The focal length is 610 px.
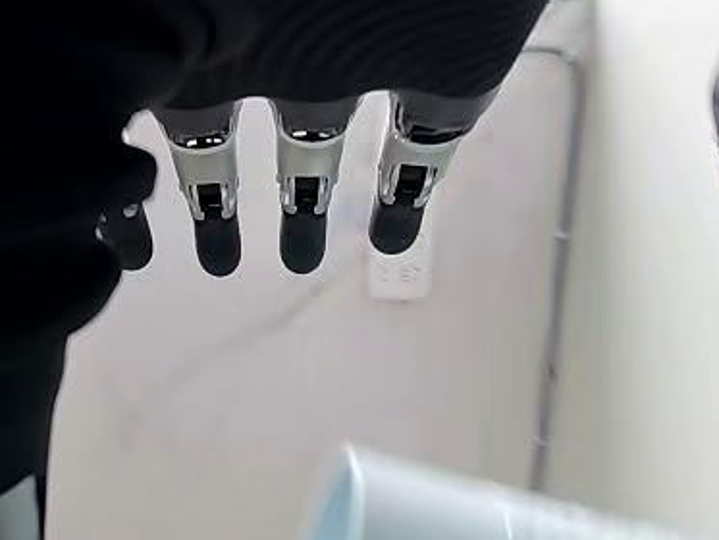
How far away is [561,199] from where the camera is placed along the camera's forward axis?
77.4 centimetres

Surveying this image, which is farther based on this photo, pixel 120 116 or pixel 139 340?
pixel 139 340

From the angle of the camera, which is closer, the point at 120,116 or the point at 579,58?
the point at 120,116

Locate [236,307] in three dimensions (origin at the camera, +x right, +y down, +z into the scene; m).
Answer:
(-0.157, 0.047, 0.764)

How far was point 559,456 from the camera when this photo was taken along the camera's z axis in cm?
73.1

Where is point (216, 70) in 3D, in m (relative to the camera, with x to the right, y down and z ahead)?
(-0.019, -0.026, 0.084)

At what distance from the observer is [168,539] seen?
77.6 cm

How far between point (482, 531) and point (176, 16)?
0.11 meters

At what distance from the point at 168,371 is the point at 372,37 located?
29.01 inches

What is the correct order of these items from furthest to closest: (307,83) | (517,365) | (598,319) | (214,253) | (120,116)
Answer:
(517,365), (598,319), (214,253), (307,83), (120,116)

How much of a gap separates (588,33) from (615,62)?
5.3 centimetres

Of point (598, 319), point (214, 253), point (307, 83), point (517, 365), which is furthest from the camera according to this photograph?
point (517, 365)

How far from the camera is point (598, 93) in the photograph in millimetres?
753

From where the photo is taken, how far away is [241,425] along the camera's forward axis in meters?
0.78

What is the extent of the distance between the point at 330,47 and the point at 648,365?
498 mm

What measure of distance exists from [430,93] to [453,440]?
0.78 m

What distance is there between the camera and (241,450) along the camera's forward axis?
77.6 cm

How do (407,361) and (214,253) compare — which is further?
(407,361)

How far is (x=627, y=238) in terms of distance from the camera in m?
0.61

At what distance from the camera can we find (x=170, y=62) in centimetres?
6.3

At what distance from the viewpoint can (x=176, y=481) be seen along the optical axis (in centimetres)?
77.1

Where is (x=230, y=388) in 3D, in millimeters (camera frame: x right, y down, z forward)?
(-167, 155, 769)

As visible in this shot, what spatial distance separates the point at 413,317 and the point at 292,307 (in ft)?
0.51
